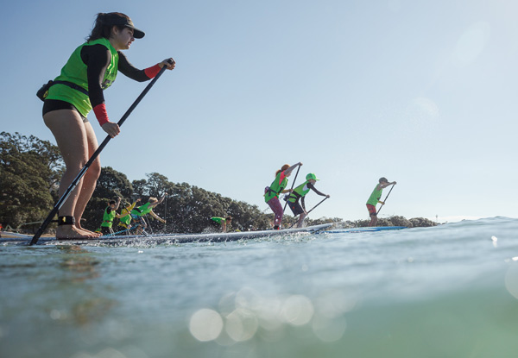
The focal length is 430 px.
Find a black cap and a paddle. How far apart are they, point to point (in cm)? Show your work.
Black cap: at (123, 22), depth ≈ 310.3 cm
Paddle: at (91, 161), depth ≈ 295.0 cm
Offset in the image plane ≈ 101.5 cm
Depth offset = 310.3 - 295.0 = 15.3 cm
Distance = √(offset in the image plane² + depth offset²) = √(101.5² + 15.3²) = 102.6 cm
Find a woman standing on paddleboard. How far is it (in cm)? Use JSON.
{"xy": [81, 102], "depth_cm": 298.1}
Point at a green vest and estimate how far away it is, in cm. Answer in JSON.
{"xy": [80, 78], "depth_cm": 292.7}
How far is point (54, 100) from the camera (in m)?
2.88
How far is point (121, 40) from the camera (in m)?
3.14
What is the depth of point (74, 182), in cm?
283.4
